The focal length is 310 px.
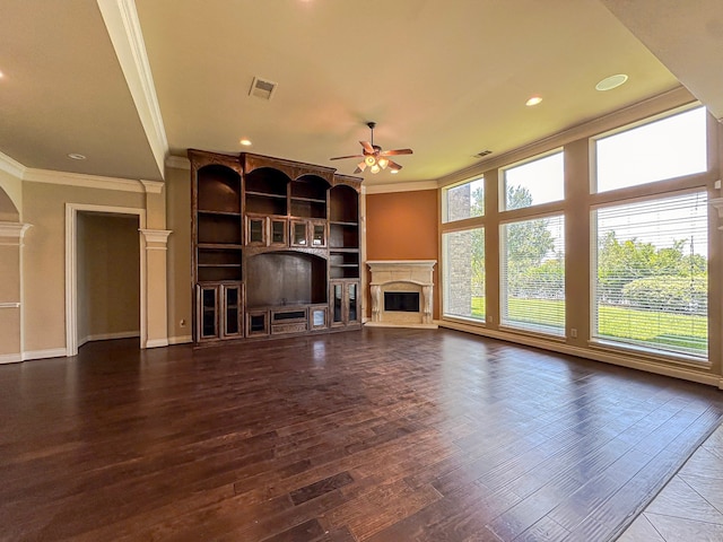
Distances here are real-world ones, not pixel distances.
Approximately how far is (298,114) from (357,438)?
12.2 feet

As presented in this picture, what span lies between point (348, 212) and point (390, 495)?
5.90 meters

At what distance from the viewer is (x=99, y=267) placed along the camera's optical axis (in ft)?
18.9

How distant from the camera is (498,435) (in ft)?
7.67

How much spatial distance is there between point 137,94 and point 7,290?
3.78 meters

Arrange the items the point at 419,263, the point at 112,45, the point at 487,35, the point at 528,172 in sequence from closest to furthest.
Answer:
the point at 112,45 < the point at 487,35 < the point at 528,172 < the point at 419,263

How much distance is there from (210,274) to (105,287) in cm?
209

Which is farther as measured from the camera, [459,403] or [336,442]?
[459,403]

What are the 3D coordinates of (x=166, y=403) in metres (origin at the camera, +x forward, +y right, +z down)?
(2.92, -1.86, 1.27)

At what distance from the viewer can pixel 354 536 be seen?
1.45m

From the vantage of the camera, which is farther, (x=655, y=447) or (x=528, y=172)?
(x=528, y=172)

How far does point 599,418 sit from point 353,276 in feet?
16.9

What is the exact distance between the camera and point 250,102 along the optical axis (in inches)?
142

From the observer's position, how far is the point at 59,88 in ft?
7.95

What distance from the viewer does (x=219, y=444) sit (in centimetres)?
224

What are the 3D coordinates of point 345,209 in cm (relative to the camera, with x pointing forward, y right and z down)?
(701, -38, -141)

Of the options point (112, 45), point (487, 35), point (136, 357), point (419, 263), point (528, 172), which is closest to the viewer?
point (112, 45)

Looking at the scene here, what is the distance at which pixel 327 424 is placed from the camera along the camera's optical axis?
8.29 ft

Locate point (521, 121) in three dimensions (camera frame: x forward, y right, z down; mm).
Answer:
(4207, 2203, -2063)

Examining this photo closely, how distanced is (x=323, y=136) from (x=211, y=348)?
12.5 ft

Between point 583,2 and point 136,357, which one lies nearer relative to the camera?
point 583,2

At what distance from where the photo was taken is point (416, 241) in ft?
23.3

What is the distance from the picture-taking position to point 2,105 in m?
2.63
